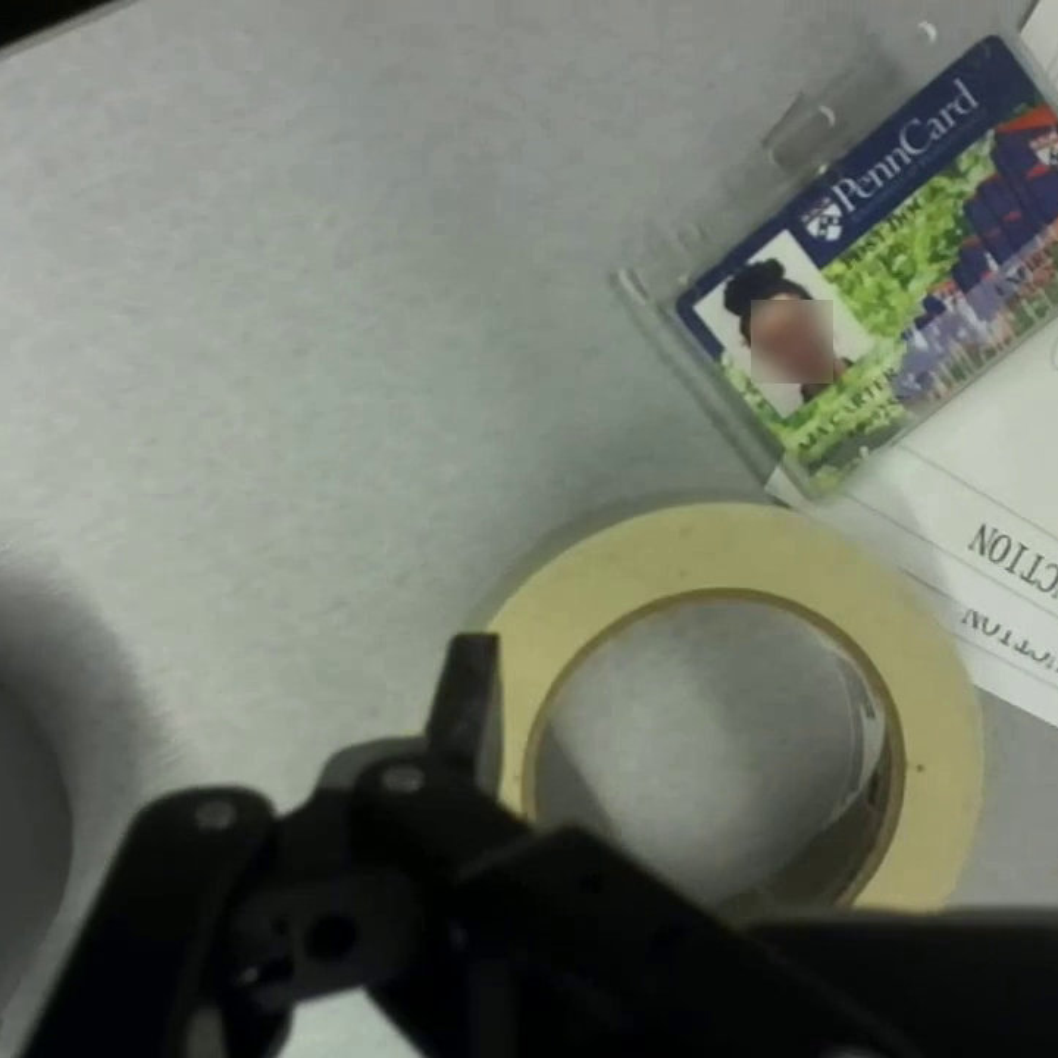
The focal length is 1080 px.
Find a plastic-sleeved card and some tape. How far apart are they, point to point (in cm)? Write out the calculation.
Plastic-sleeved card: at (969, 218), depth ≈ 22.4 cm
Tape: at (675, 556), depth ≈ 21.4 cm
Difference in the image plane ≈ 9.4 cm
Depth difference = 22.4 - 21.4 = 1.0 cm
Straight-line distance = √(difference in the image plane² + depth difference²) = √(9.4² + 1.0²) = 9.5 cm
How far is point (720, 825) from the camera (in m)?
0.253
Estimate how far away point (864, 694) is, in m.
0.253
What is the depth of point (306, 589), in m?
0.232
